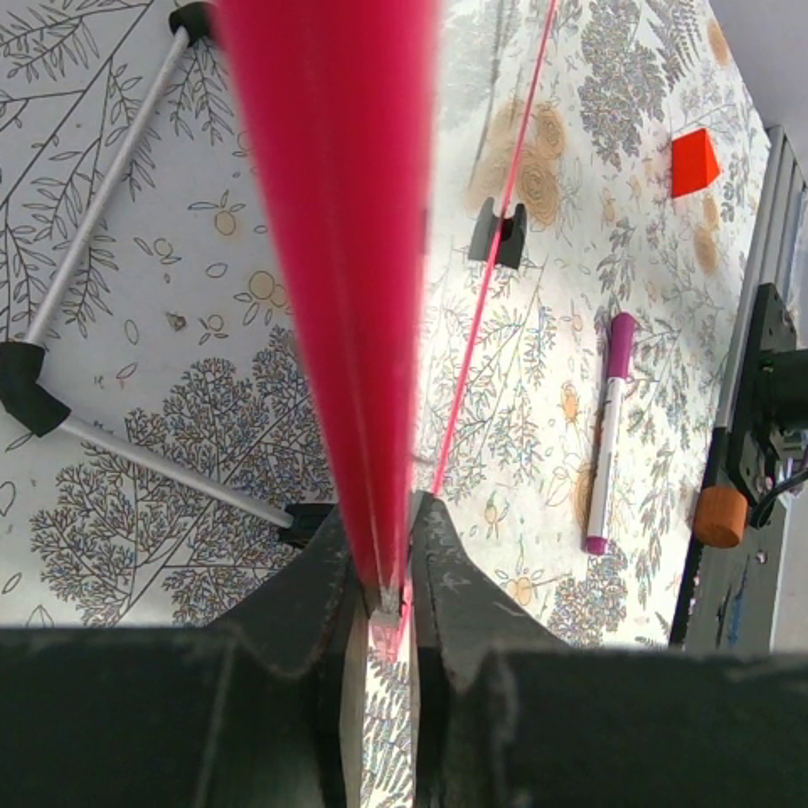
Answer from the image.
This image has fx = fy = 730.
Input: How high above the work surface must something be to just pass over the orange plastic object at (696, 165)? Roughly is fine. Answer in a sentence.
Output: Its top is 2 centimetres up.
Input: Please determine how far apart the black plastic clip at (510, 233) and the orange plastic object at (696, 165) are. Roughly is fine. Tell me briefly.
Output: Close to 23 centimetres.
